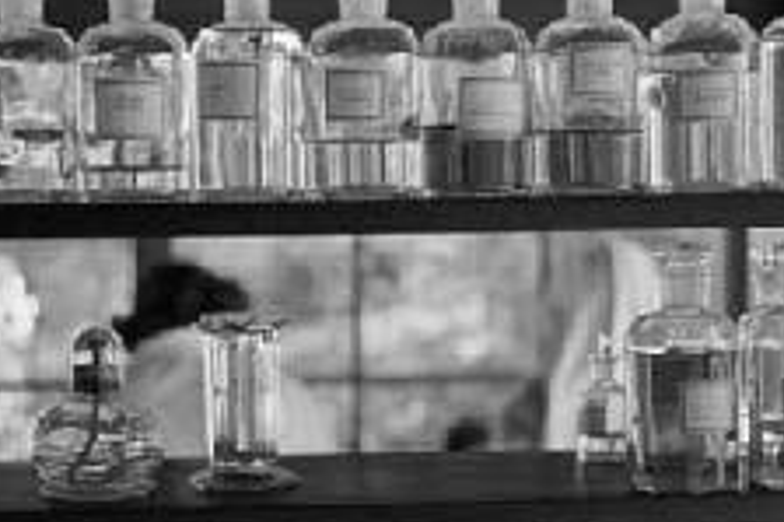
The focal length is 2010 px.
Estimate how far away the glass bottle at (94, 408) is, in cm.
184.6
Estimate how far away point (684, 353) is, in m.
1.826
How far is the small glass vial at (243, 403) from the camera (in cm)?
191.2
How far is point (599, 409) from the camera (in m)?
1.958
